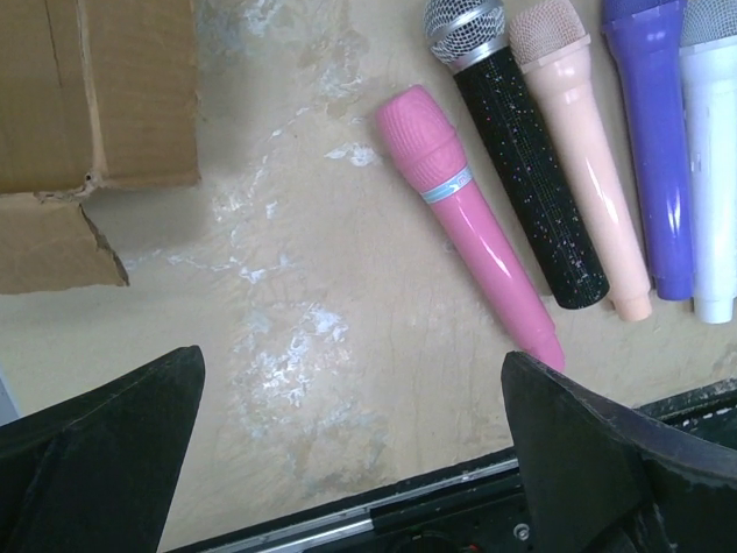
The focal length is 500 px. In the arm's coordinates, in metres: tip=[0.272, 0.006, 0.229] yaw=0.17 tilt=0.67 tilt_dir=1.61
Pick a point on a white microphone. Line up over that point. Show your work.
White microphone: at (717, 29)
Where the gripper would land: (334, 257)
Error right in the picture ≈ 0.245 m
Error up in the picture ≈ 0.153 m
Picture right, in the arm's axes = (cos(yaw), sin(yaw)) = (cos(0.17), sin(0.17)) = (0.986, 0.169)
Picture up, in the arm's axes = (-sin(yaw), cos(yaw)) = (-0.169, 0.986)
Move = error right × picture right + error up × picture up = 0.245 × (0.986, 0.169) + 0.153 × (-0.169, 0.986) = (0.216, 0.192) m
New position = tip + move = (0.272, 0.006) + (0.216, 0.192) = (0.488, 0.198) m
Distance to move = √(0.216² + 0.192²) = 0.289 m
Lined up before moving (within 0.02 m)? 0.289 ≥ 0.02, so no
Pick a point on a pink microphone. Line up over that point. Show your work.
Pink microphone: at (412, 125)
Where the gripper would land: (334, 257)
Error right in the picture ≈ 0.049 m
Error up in the picture ≈ 0.089 m
Picture right, in the arm's axes = (cos(yaw), sin(yaw)) = (cos(0.17), sin(0.17)) = (0.986, 0.169)
Picture up, in the arm's axes = (-sin(yaw), cos(yaw)) = (-0.169, 0.986)
Move = error right × picture right + error up × picture up = 0.049 × (0.986, 0.169) + 0.089 × (-0.169, 0.986) = (0.033, 0.096) m
New position = tip + move = (0.272, 0.006) + (0.033, 0.096) = (0.305, 0.102) m
Distance to move = √(0.033² + 0.096²) = 0.102 m
Lined up before moving (within 0.02 m)? 0.102 ≥ 0.02, so no
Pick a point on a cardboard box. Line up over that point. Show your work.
Cardboard box: at (35, 84)
Where the gripper would land: (334, 257)
Error right in the picture ≈ -0.189 m
Error up in the picture ≈ 0.114 m
Picture right, in the arm's axes = (cos(yaw), sin(yaw)) = (cos(0.17), sin(0.17)) = (0.986, 0.169)
Picture up, in the arm's axes = (-sin(yaw), cos(yaw)) = (-0.169, 0.986)
Move = error right × picture right + error up × picture up = -0.189 × (0.986, 0.169) + 0.114 × (-0.169, 0.986) = (-0.206, 0.080) m
New position = tip + move = (0.272, 0.006) + (-0.206, 0.080) = (0.066, 0.086) m
Distance to move = √((-0.206)² + 0.080²) = 0.221 m
Lined up before moving (within 0.02 m)? 0.221 ≥ 0.02, so no
